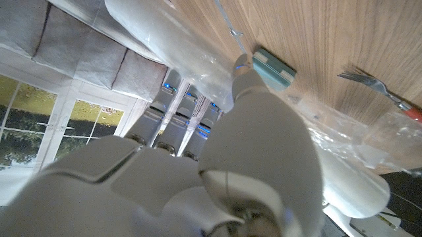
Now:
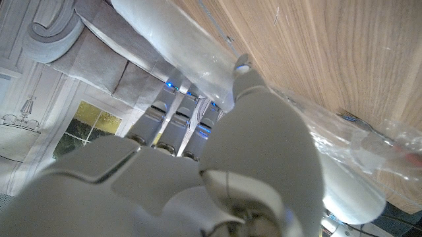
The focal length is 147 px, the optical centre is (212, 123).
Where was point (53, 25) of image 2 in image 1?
out of view
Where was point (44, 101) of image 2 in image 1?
out of view
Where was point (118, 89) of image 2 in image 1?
[40, 50]
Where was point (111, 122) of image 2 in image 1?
[38, 100]
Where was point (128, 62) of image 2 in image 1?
[48, 5]
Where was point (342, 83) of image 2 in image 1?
[372, 17]
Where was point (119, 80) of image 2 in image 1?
[39, 36]
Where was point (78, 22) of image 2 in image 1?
out of view
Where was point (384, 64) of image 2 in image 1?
out of view
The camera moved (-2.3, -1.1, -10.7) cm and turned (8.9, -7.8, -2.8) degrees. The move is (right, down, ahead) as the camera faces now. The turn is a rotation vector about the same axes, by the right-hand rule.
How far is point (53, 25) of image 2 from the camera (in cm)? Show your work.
In image 1: out of view, so can't triangulate
Depth ≈ 43.9 cm
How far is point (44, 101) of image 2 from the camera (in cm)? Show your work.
In image 1: out of view, so can't triangulate
Depth ≈ 51.3 cm
